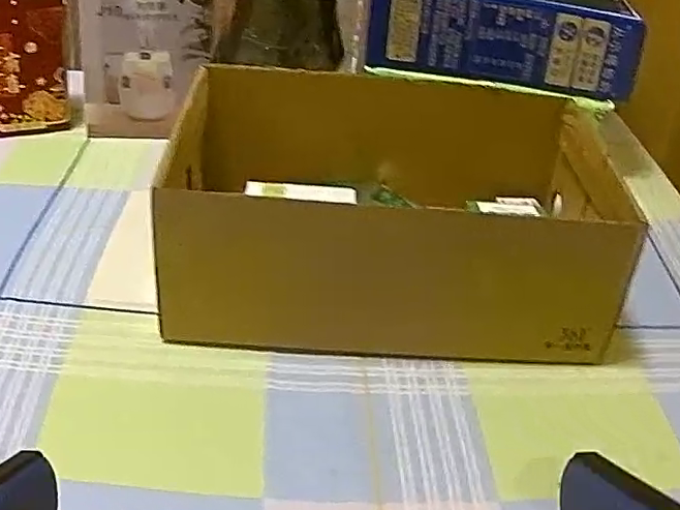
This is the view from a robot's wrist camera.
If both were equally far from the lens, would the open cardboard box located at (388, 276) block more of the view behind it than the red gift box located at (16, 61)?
Yes.

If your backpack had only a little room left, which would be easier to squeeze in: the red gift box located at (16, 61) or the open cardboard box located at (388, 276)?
The red gift box.

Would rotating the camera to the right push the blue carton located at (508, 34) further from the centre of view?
No.

